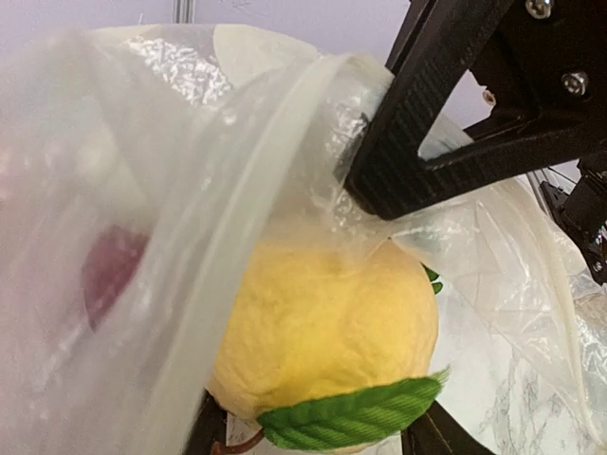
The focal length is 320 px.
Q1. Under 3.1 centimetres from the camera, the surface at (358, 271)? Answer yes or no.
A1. no

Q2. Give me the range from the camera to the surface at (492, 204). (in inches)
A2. About 3.3 inches.

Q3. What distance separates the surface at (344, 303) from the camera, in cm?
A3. I'd estimate 7.0 centimetres.

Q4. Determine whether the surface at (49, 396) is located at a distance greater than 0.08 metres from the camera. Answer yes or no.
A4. yes

